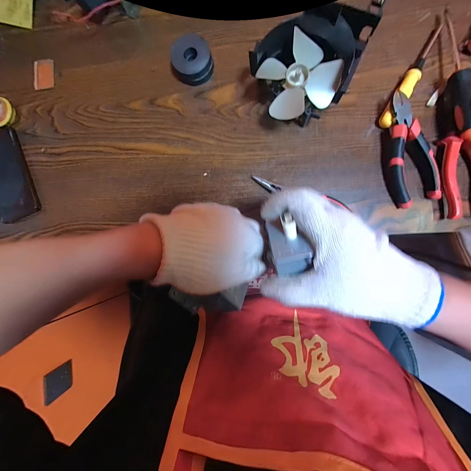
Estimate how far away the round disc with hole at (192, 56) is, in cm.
34.5
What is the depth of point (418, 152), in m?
0.31
